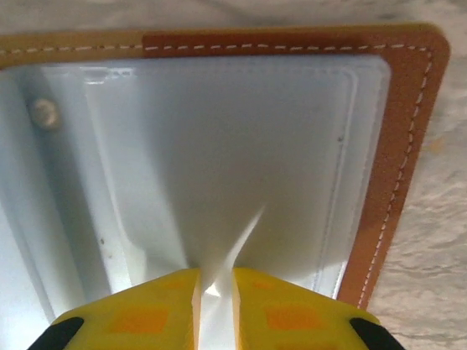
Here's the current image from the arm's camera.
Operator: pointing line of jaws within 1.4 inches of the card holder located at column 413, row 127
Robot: No.
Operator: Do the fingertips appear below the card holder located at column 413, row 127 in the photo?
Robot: Yes.
